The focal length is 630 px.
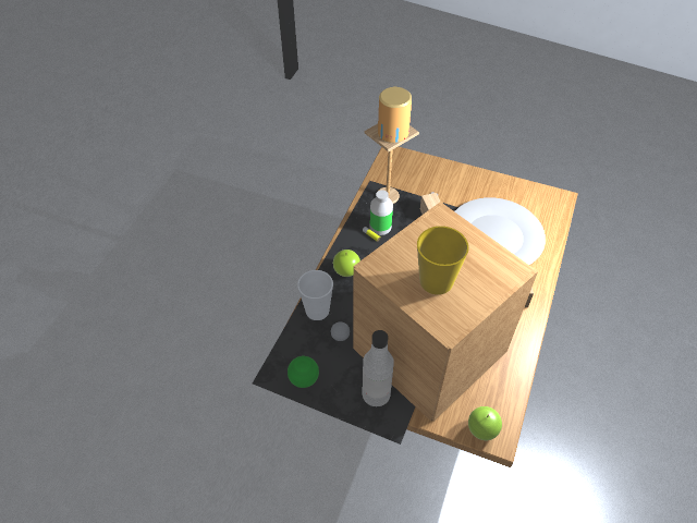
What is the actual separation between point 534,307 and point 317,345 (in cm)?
51.3

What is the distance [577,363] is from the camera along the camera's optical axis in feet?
6.943

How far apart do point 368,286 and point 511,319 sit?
0.997 ft

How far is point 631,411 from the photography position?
200.9cm

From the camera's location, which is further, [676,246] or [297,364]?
[676,246]

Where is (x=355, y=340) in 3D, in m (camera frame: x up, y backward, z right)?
(-0.171, -1.363, 0.015)

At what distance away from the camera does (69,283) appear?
233.1cm

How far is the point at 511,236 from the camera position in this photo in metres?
1.592

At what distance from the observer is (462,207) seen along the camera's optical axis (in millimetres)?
1641

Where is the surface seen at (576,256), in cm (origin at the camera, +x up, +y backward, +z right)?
(1.9, -239.8, 87.1)

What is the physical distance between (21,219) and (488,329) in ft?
6.922

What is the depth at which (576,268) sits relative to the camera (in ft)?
7.750

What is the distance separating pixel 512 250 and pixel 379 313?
0.529m

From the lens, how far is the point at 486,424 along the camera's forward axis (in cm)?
122.8

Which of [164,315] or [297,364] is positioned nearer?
[297,364]

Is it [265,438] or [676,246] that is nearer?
[265,438]

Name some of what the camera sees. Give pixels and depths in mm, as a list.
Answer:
- ball [340,331]: 1382 mm
- cup [316,288]: 1443 mm
- can [394,114]: 1412 mm

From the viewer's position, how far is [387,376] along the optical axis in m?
1.219
